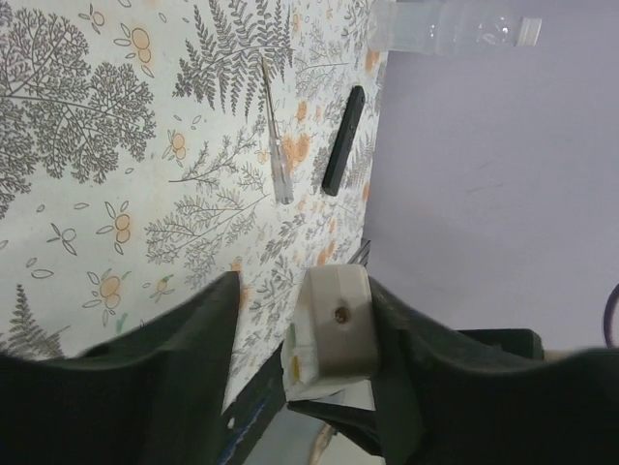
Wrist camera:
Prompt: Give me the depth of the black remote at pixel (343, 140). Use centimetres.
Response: 49

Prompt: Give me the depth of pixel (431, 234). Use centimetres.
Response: 76

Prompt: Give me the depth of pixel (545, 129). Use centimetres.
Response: 62

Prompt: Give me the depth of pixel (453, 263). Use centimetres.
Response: 77

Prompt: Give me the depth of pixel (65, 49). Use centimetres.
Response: 16

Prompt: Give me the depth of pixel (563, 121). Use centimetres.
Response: 61

